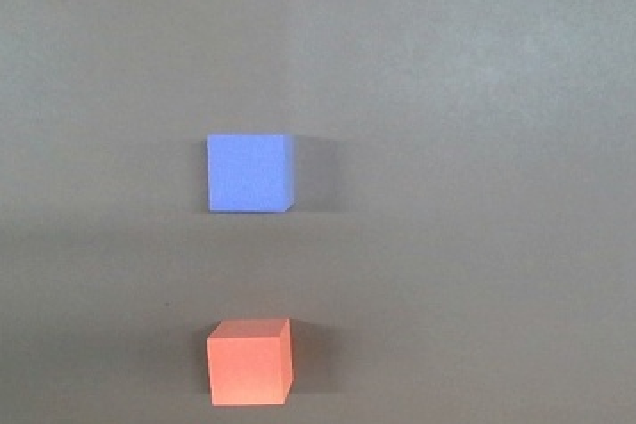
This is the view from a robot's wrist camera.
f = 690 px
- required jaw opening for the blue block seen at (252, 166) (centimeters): 6.6
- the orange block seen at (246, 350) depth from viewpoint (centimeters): 57.8
